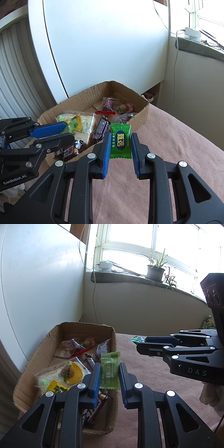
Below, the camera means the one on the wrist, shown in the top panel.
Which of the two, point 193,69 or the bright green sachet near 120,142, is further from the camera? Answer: point 193,69
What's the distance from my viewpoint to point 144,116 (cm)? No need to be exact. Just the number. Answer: 25
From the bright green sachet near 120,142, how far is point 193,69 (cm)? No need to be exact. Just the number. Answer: 60
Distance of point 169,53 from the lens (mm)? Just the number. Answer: 512
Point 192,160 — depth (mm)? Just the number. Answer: 168
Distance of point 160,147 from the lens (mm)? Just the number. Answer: 211
